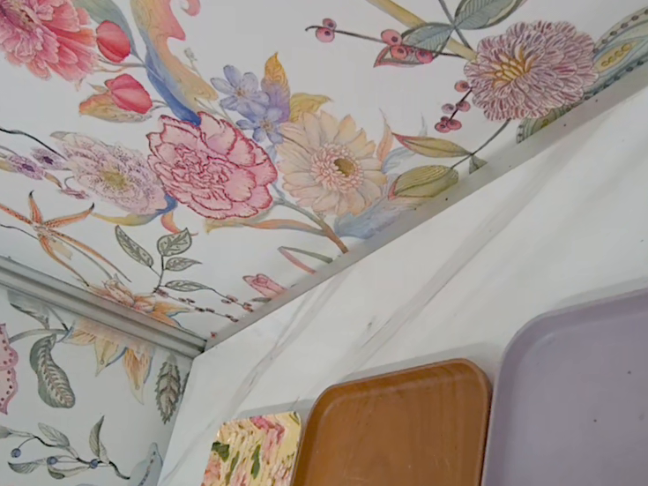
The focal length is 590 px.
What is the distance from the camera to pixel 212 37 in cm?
45.6

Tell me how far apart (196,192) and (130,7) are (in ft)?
0.677

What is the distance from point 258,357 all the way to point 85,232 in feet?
0.850

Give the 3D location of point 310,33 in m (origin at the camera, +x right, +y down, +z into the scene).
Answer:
(-0.008, -0.134, 0.433)

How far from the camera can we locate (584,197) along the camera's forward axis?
35.9 cm

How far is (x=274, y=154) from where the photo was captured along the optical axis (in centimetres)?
54.8

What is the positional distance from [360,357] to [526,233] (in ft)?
0.607

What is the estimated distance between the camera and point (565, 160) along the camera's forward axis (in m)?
0.388

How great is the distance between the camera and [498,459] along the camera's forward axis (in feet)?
1.033

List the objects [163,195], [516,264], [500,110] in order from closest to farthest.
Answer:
[516,264] < [500,110] < [163,195]

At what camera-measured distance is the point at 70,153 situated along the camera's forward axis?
0.618 metres

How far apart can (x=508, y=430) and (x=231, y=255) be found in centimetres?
46.3

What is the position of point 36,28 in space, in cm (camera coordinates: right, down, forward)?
(-22.0, -15.0, 49.1)

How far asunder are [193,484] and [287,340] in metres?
0.229

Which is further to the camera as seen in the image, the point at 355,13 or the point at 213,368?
the point at 213,368

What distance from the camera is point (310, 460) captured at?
496 mm

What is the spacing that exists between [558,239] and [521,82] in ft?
0.392

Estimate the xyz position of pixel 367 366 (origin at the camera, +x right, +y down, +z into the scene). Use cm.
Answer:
(3.7, 9.8, 49.1)

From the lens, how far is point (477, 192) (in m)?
0.459

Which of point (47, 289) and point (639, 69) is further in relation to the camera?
point (47, 289)

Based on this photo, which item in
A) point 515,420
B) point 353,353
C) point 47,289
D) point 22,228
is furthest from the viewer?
point 47,289

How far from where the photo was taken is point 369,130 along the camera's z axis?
1.626 feet

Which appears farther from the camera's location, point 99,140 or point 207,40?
point 99,140
